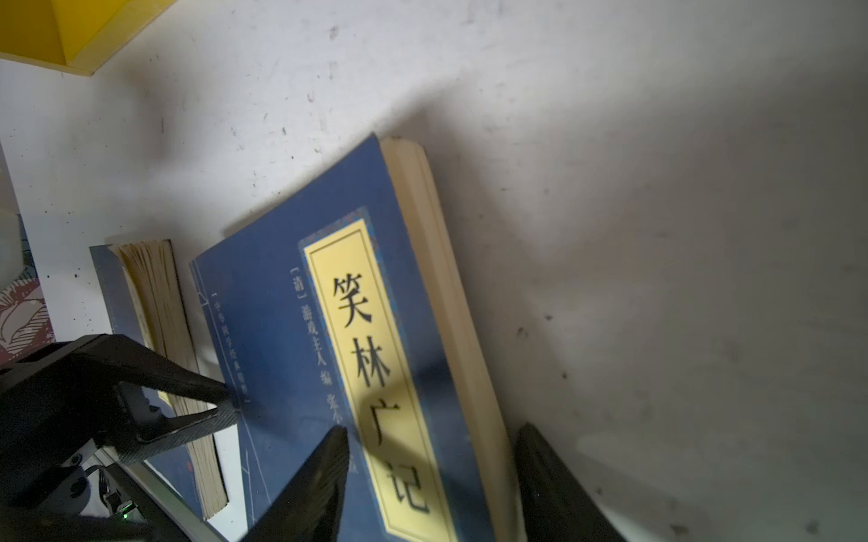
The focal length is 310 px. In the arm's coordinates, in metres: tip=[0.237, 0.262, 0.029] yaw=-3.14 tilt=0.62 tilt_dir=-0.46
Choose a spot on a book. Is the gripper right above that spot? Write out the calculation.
Book: at (332, 301)
Where the gripper would land: (429, 440)
Gap right in the picture: about -0.029 m
Gap up in the picture: about 0.040 m
Picture right, in the arm's axes = (cos(yaw), sin(yaw)) = (cos(-3.14), sin(-3.14)) = (-1.000, -0.002)
Picture up, in the arm's axes = (-sin(yaw), cos(yaw)) = (0.002, -1.000)
Move = gap right * picture right + gap up * picture up = -0.029 * (-1.000, -0.002) + 0.040 * (0.002, -1.000) = (0.029, -0.040) m
Target = tip + move = (0.237, 0.262) + (0.029, -0.040) = (0.266, 0.222) m
Distance to move = sqrt(0.029^2 + (-0.040)^2) = 0.049 m
Lined up (within 0.02 m)? 0.049 >= 0.02, so no
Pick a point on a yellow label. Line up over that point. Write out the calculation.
Yellow label: at (342, 260)
Where the gripper would land: (429, 440)
Gap right in the picture: about -0.023 m
Gap up in the picture: about 0.053 m
Picture right, in the arm's axes = (cos(yaw), sin(yaw)) = (cos(-3.14), sin(-3.14)) = (-1.000, -0.002)
Picture up, in the arm's axes = (-sin(yaw), cos(yaw)) = (0.002, -1.000)
Move = gap right * picture right + gap up * picture up = -0.023 * (-1.000, -0.002) + 0.053 * (0.002, -1.000) = (0.023, -0.053) m
Target = tip + move = (0.237, 0.262) + (0.023, -0.053) = (0.260, 0.209) m
Distance to move = sqrt(0.023^2 + (-0.053)^2) = 0.058 m
Lined up before the move (within 0.02 m)? 0.058 >= 0.02, so no
